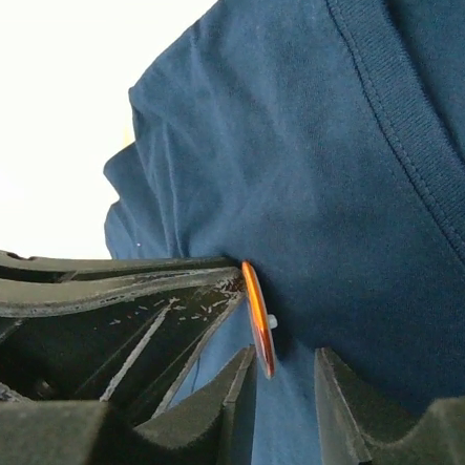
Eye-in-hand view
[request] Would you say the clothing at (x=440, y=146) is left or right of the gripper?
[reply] right
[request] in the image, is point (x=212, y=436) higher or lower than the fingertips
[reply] lower
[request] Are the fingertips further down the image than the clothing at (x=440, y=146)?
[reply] yes
